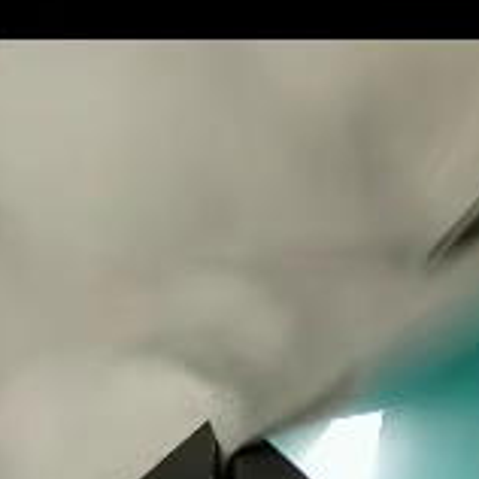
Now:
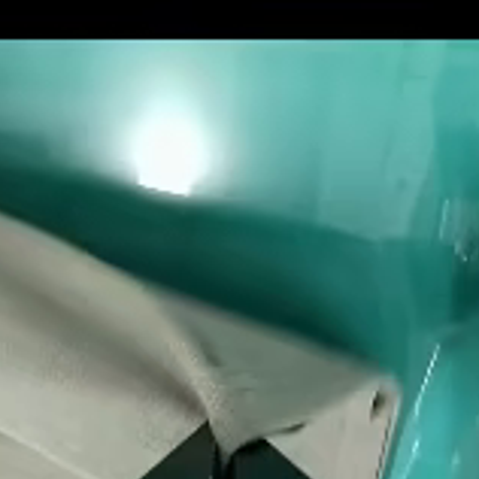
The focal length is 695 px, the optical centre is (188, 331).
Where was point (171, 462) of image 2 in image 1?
on the gripper
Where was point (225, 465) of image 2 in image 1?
on the gripper
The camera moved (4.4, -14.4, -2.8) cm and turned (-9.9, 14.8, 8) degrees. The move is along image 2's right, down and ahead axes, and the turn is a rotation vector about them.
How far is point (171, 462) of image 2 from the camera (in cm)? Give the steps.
Match in image 1: it moves with the camera, so can't triangulate
Estimated depth: about 13.8 cm
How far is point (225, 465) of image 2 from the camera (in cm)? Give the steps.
Match in image 1: it moves with the camera, so can't triangulate
Estimated depth: about 15.0 cm
